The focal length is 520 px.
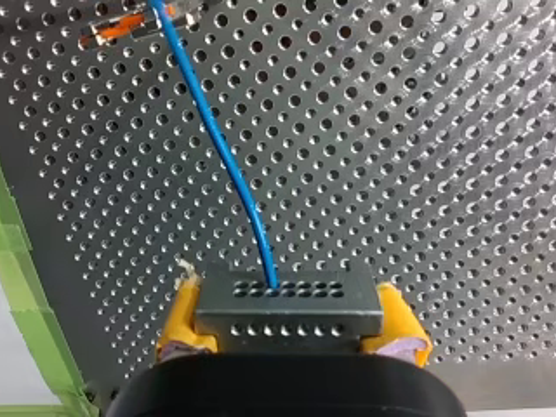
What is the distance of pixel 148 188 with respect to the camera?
419mm

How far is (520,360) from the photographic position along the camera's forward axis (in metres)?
0.456

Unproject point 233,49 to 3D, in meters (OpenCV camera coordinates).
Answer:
(-0.031, -0.110, 0.365)

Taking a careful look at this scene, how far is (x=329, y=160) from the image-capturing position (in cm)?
39.1

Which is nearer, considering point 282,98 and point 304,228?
point 282,98

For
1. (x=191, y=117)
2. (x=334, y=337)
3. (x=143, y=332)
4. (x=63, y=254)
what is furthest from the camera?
(x=143, y=332)

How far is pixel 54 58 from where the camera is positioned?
0.379m

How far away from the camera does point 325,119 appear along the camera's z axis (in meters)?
0.377

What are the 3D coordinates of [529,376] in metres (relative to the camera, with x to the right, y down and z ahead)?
(0.224, 0.150, 0.463)

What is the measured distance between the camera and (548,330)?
439 millimetres

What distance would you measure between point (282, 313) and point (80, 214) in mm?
357

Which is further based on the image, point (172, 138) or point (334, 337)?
point (172, 138)

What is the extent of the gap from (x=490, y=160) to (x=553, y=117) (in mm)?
48

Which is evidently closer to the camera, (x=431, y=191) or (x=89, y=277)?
(x=431, y=191)

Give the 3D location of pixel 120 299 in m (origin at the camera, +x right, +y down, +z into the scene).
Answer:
(-0.143, 0.083, 0.475)

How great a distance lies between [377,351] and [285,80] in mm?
274

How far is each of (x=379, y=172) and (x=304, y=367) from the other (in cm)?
31.1

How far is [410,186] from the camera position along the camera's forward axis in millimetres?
393

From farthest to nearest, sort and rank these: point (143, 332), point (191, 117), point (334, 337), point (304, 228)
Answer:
point (143, 332)
point (304, 228)
point (191, 117)
point (334, 337)

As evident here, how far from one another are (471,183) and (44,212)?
1.131 ft

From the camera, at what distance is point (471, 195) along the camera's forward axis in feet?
1.281

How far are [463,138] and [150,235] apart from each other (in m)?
0.259

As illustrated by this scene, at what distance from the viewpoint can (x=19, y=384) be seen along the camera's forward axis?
21.75 inches
